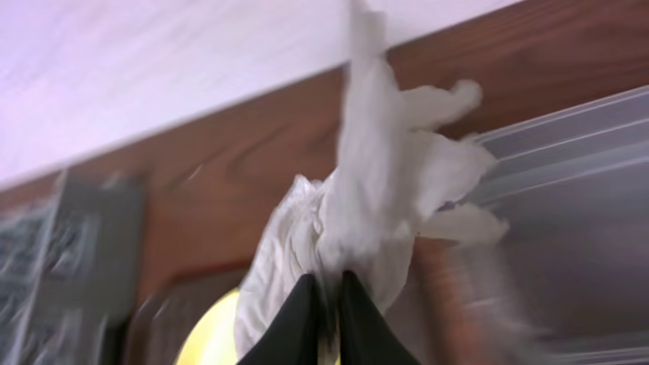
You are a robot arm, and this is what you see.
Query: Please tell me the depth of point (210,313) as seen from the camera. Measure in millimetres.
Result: 304 mm.
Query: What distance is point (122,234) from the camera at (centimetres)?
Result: 38.3 cm.
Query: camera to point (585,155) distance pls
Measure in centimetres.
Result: 27.0 cm.
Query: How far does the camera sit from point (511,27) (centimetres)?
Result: 34.5 cm.
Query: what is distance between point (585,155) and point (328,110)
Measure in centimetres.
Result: 24.7 cm.
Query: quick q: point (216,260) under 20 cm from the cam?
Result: No.
